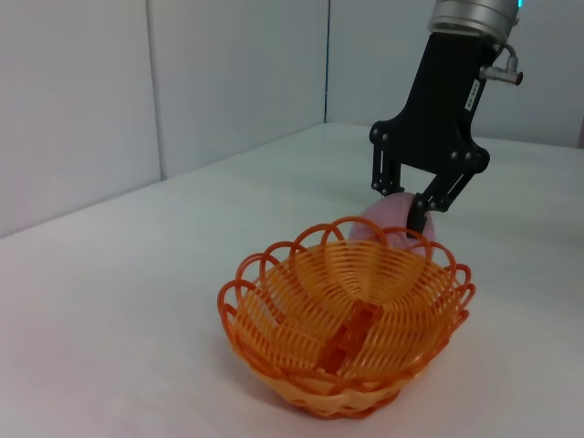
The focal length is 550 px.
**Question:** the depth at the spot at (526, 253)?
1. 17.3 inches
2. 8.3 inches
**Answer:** 1

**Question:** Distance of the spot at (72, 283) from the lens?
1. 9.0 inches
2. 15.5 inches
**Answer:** 2

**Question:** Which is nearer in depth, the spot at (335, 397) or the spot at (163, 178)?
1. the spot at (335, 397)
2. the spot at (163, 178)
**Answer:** 1

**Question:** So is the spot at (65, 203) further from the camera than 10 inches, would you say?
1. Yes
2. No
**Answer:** 1

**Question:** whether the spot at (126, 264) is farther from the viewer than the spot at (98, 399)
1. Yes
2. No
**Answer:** 1

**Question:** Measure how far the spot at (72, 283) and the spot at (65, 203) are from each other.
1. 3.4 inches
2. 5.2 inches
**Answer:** 2

